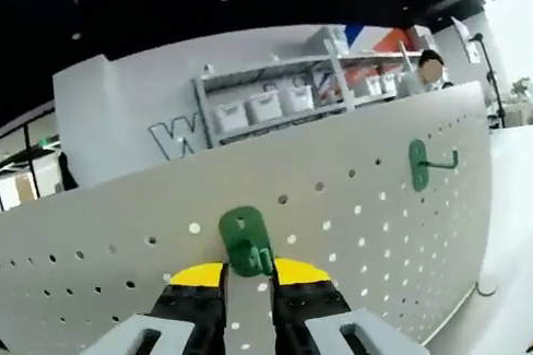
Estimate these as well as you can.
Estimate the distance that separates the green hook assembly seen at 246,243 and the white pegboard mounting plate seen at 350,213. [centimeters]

Measured in 3D, the distance from the green hook assembly seen at 246,243 to the white pegboard mounting plate seen at 350,213 is 7.2 centimeters.

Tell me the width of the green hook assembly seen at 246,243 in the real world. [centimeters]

Edge to edge, the green hook assembly seen at 246,243 spans 2.5 centimeters.

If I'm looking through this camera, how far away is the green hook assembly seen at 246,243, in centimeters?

From the viewpoint of this photo, the green hook assembly seen at 246,243 is 12.3 centimeters away.

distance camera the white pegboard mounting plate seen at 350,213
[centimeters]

Relative to the camera, the white pegboard mounting plate seen at 350,213 sits at a depth of 13.9 centimeters.

